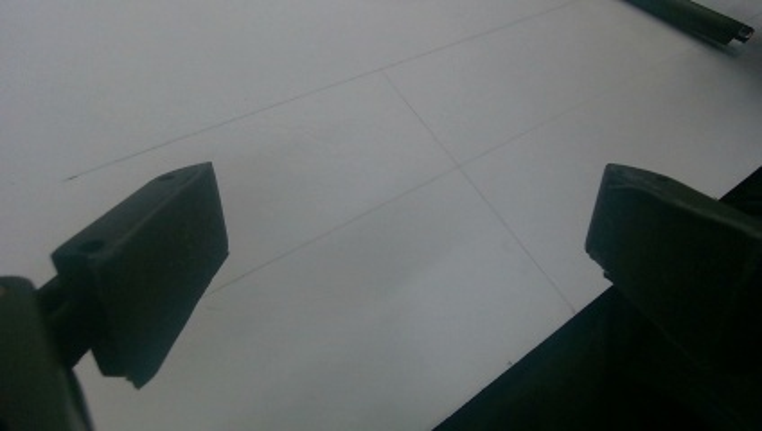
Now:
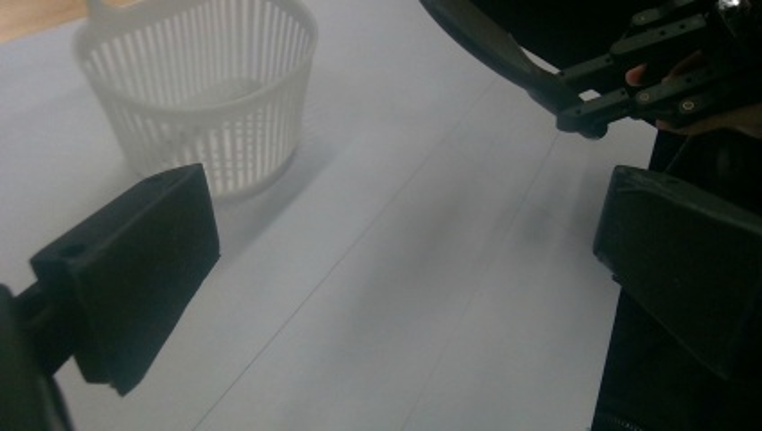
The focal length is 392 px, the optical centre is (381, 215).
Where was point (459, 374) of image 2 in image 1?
[598, 118]
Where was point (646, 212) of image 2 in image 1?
on the gripper
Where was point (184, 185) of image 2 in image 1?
on the gripper
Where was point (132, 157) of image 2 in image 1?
out of view
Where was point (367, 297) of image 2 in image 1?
[534, 48]
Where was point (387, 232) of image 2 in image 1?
[562, 19]
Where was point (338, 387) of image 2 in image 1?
[497, 85]
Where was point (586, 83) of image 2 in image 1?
moved
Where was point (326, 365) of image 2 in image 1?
[491, 71]
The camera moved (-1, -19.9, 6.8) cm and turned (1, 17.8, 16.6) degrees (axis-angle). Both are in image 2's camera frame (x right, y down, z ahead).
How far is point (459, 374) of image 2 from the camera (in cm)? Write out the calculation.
Match in image 1: (598, 118)
Lens distortion: small
With the camera's turn undone = (598, 118) rotated by (-1, -17.8, -16.6) degrees = (429, 99)
Shift in y = 99 − 374 = -275 px
Pixels from centre = 99 − 215 = -116 px
Depth = (focal length × move down − pixels from centre × move ahead) ÷ shift = (392 × (-19.9) − (-116) × 6.8) ÷ (-275) = (-7800.8 − (-788.8)) ÷ (-275) = -7012 ÷ (-275) = 25.5 cm
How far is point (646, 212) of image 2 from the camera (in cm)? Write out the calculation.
Match in image 1: it moves with the camera, so can't triangulate
Depth ≈ 7.5 cm
